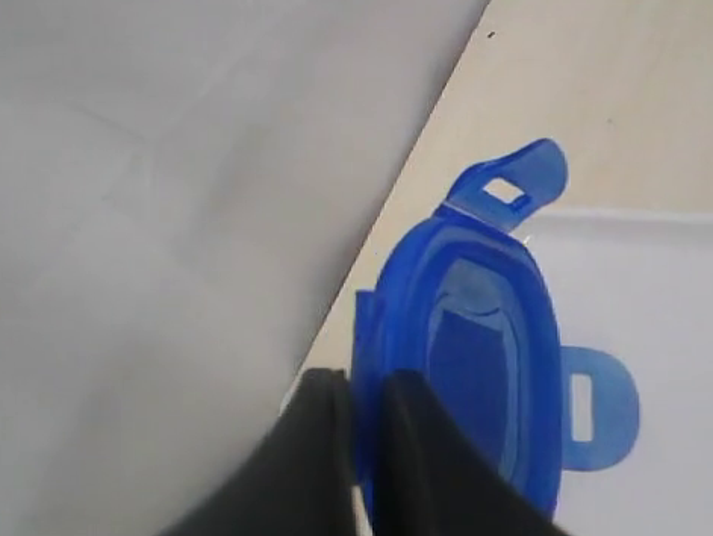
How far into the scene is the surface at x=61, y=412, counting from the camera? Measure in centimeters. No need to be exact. I'd estimate 43 cm.
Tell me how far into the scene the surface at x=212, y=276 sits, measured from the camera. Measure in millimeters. About 488 mm from the camera.
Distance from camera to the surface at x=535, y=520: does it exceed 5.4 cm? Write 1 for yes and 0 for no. 1
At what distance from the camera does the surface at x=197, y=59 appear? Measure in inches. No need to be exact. It's about 18 in away.
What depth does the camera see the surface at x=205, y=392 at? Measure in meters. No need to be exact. Roughly 0.49 m from the viewpoint.
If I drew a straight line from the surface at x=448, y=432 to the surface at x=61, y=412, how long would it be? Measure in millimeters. 382 mm
